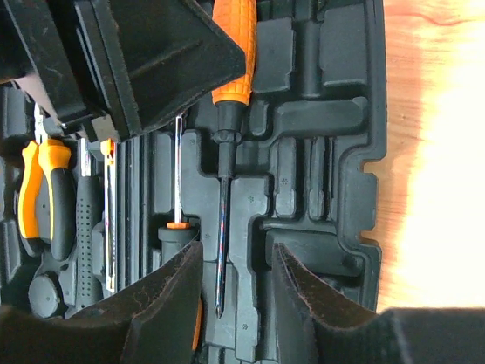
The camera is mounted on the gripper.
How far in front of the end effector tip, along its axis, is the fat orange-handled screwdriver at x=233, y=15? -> 4.6 inches
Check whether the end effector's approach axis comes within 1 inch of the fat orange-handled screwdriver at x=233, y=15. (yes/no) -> no
